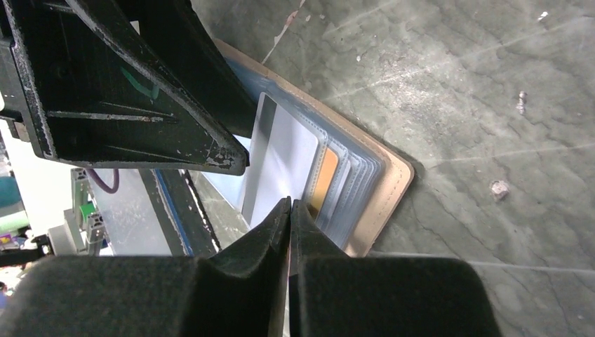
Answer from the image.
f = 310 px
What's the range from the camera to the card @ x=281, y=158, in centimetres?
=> Roughly 16.0 centimetres from the viewpoint.
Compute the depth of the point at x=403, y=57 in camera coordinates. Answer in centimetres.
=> 11.8 centimetres.
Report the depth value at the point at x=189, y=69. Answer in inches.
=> It's about 6.5 inches away.
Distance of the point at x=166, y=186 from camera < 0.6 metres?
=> yes
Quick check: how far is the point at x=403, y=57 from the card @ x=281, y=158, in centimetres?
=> Around 7.6 centimetres.
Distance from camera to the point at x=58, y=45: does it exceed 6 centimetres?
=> yes
